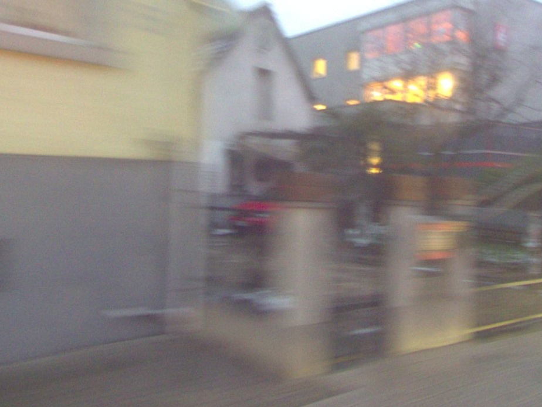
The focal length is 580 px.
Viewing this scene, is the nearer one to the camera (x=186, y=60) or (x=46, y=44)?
(x=46, y=44)

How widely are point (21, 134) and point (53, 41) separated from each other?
0.75 meters

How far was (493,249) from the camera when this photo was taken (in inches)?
498

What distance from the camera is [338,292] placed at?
8.29 meters

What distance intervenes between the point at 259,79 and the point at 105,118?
14.0 metres

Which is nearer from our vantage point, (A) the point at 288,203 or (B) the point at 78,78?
(A) the point at 288,203

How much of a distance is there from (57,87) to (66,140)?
1.36 feet

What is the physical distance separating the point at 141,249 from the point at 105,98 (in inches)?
51.3

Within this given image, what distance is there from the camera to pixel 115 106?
5.06 m

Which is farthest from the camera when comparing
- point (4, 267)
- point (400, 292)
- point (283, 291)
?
point (400, 292)

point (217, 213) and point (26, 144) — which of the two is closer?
point (26, 144)

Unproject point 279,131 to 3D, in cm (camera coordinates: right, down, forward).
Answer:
(23, -198, 1652)

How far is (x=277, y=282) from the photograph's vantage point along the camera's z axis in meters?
8.83

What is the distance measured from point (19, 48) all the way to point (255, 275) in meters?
2.53

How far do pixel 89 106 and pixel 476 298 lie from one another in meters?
5.91

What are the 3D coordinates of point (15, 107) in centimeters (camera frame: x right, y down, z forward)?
(-198, -71, 448)

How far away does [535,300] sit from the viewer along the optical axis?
8062 millimetres

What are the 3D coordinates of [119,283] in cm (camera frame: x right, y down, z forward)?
(-131, 66, 500)

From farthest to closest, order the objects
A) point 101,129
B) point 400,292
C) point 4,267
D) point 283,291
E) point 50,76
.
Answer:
point 400,292 > point 283,291 > point 101,129 > point 50,76 > point 4,267

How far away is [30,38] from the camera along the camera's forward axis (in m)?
4.45

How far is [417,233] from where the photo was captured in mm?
5298

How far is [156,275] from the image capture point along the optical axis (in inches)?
209

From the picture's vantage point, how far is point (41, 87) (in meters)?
4.61
